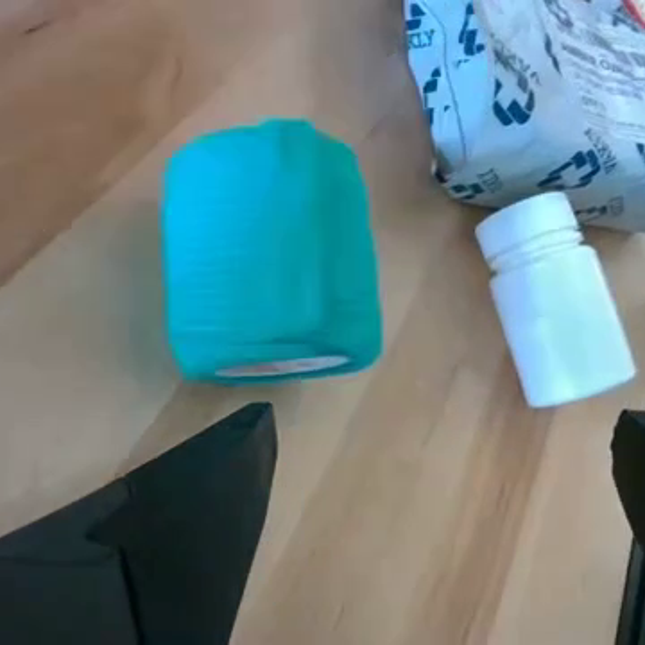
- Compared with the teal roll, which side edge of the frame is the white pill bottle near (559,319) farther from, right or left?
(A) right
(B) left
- B
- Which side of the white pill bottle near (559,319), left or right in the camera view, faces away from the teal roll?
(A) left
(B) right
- B
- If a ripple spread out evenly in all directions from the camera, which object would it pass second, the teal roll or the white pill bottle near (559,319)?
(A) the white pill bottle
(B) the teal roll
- A
